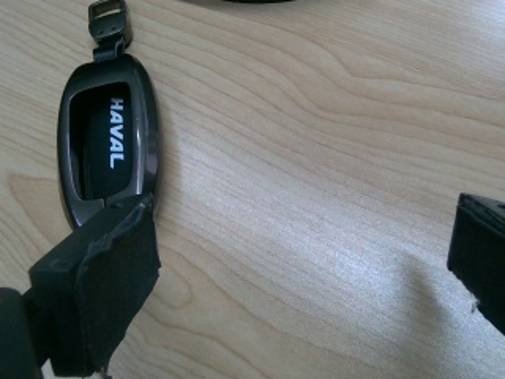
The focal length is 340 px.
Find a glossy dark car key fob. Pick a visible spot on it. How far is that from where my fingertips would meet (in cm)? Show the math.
Where the fingertips would meet: at (299, 209), depth ≈ 11.2 cm
Glossy dark car key fob: at (109, 119), depth ≈ 14.6 cm
Forward = object depth - fingertip depth = 14.6 - 11.2 = 3.4 cm
Right of the fingertips ≈ -7.8 cm
Down from the fingertips ≈ -3.6 cm
Total distance = √(forward² + right² + down²) = √(3.4² + (-7.8)² + (-3.6)²) = 9.2 cm
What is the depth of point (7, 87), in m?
0.177
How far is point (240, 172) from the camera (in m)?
0.139
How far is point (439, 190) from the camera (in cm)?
12.7
